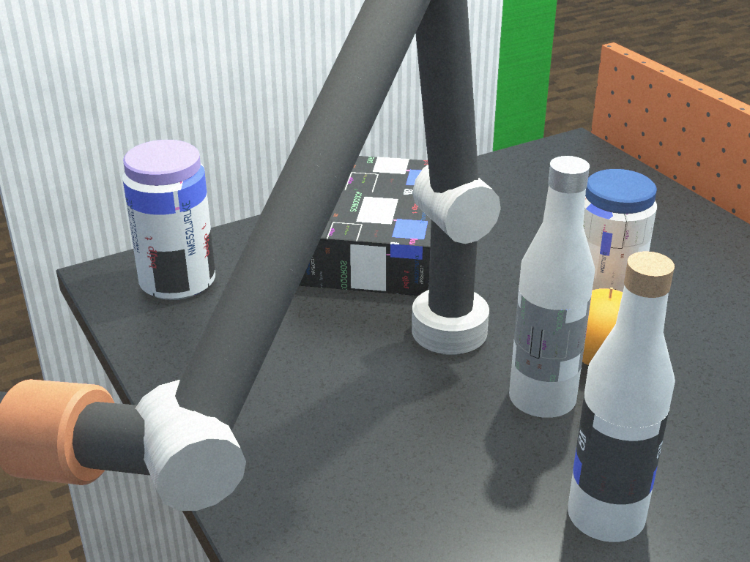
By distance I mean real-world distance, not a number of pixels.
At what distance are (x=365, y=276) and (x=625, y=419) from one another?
0.396 meters

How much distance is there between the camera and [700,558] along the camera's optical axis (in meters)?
0.751

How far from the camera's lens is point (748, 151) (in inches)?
45.99

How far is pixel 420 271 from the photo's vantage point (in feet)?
3.353

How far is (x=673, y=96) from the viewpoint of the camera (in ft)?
4.098

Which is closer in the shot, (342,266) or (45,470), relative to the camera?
(45,470)

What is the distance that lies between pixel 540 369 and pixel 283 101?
0.661 m

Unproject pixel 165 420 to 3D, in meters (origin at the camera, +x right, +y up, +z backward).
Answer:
(-0.127, -0.085, -0.614)

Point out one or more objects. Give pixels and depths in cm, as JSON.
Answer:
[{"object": "jar", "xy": [169, 219], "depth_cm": 97.5}]

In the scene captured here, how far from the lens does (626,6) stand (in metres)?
4.385

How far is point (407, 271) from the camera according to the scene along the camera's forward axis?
102.4 cm

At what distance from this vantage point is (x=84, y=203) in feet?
4.255

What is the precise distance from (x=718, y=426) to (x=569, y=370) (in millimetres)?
141

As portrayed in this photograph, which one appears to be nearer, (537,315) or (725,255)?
(537,315)

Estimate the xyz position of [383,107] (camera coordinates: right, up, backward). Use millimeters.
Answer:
(12, 250, -1460)

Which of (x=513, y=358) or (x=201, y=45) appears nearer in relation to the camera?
(x=513, y=358)

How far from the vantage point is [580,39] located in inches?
159.45

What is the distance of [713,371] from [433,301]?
0.266 m
